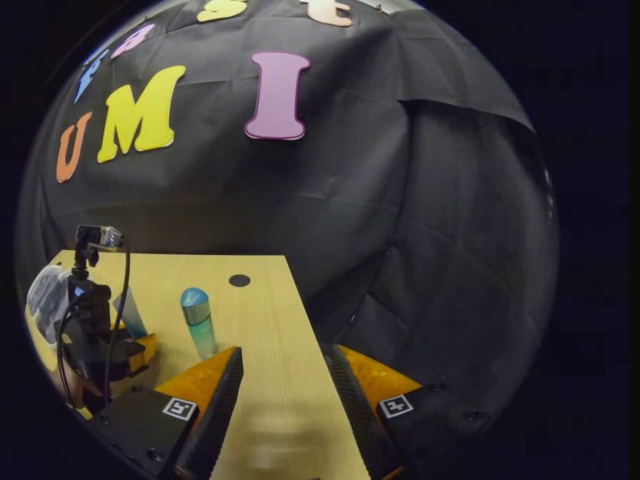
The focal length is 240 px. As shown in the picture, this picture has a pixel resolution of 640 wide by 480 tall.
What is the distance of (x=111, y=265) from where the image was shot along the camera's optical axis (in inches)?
20.21

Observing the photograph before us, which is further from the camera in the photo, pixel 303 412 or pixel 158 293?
pixel 158 293

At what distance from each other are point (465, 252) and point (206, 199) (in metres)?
0.794

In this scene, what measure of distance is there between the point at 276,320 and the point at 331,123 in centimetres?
64.7

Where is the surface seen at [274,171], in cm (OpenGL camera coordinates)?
(-12.5, 23.4, -65.9)

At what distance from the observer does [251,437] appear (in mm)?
184

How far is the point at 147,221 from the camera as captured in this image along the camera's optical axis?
23.26 inches

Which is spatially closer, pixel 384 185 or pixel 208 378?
pixel 208 378

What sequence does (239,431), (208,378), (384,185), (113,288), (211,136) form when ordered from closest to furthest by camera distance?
(208,378) → (239,431) → (113,288) → (211,136) → (384,185)

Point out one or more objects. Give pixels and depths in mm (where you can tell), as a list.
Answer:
- tube [131, 316]
- bottle [198, 323]: 256 mm

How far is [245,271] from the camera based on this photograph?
2.001 ft

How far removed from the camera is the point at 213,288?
0.508 metres

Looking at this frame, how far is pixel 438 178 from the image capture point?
687mm

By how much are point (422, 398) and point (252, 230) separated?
27.45 inches

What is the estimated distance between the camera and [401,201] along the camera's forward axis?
84.3 centimetres

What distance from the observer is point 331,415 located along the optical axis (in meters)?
0.241

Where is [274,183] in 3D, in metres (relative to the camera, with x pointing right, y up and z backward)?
(-0.128, 0.192, -0.674)

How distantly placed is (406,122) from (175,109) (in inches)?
30.17
